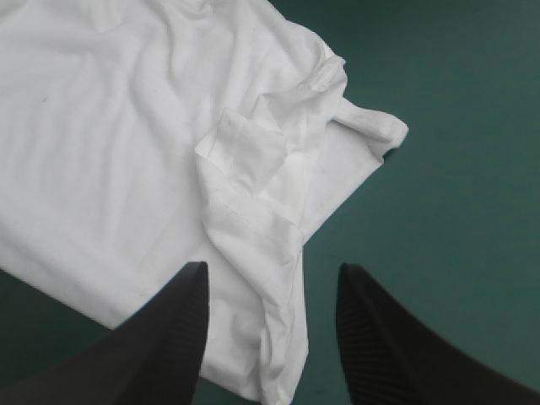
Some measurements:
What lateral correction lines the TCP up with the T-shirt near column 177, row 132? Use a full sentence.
The left/right displacement of the T-shirt relative to the tool tip is 8.5 cm left.
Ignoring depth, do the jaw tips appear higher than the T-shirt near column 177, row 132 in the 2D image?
No.
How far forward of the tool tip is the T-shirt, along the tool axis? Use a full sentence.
In the gripper's forward direction, the gap from the tips to the T-shirt measures 26.5 cm.
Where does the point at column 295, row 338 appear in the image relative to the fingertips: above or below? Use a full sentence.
In the image, the point at column 295, row 338 is below the fingertips.
